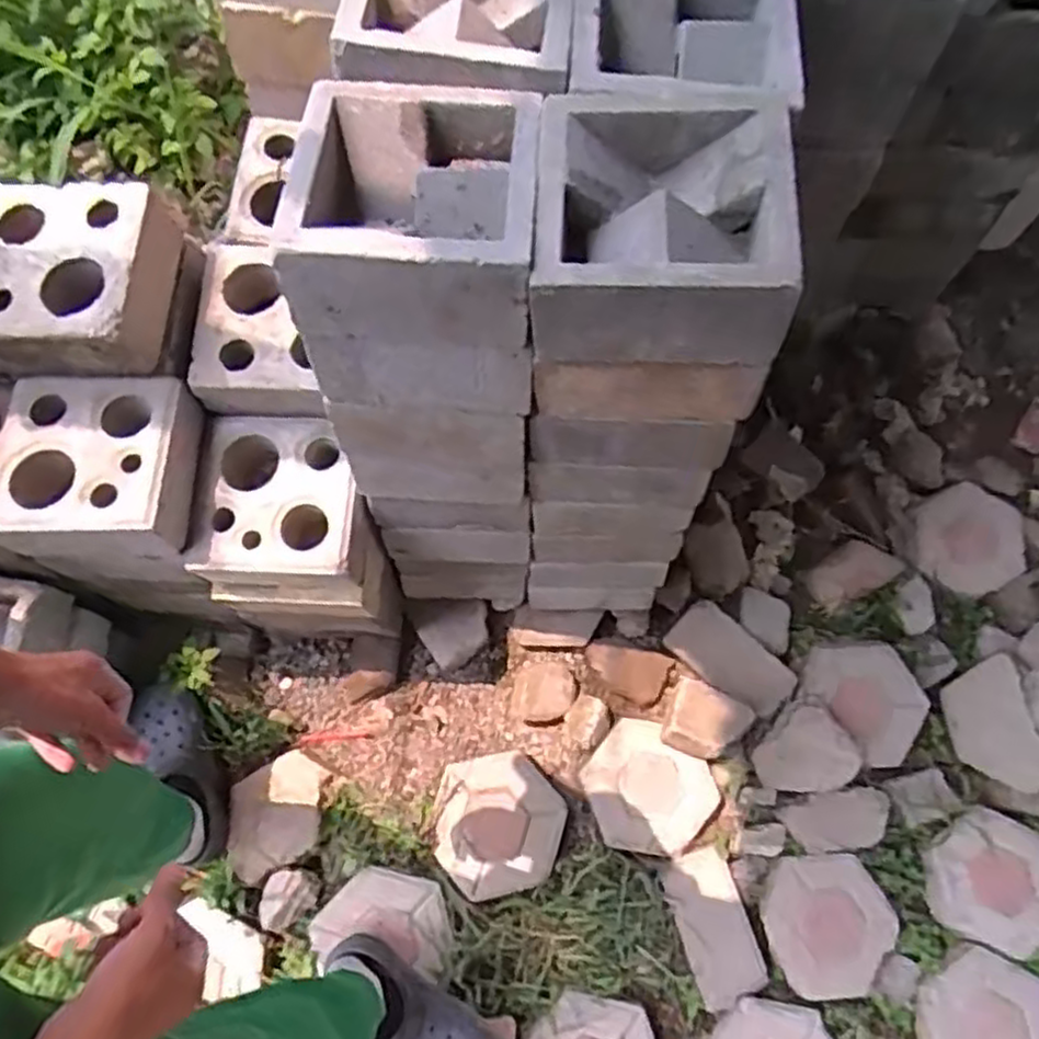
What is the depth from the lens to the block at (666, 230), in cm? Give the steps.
Edge pixels: (534, 235), (800, 235)
Physical span parallel to the image plane ≈ 22.2 cm
Apparent span = 800 - 534 = 266 px
Focal length ≈ 790 px
Distance from the camera = focal length * physical span / apparent span = 790 * 22.2 / 266 = 65.9 cm
